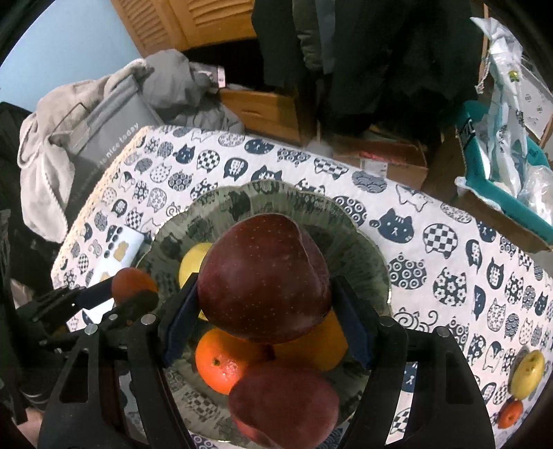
<question>Say the depth of pixel column 316, row 200.
Options: 35.5 centimeters | 59.9 centimeters | 21.0 centimeters</question>
<answer>21.0 centimeters</answer>
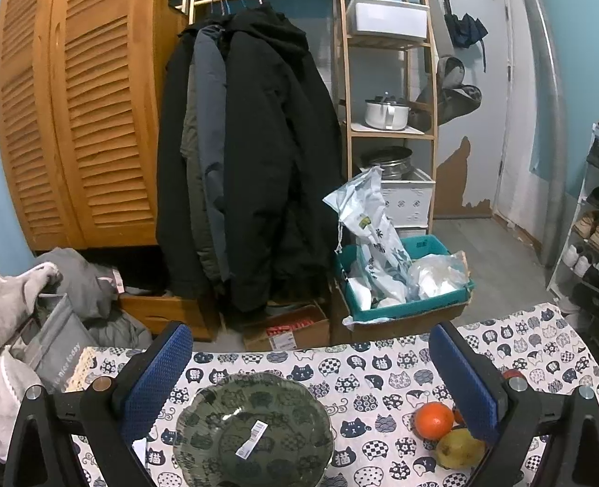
<question>Say the depth of pixel column 326, row 124.
Options: 79.8 centimeters | 172.8 centimeters</question>
<answer>79.8 centimeters</answer>
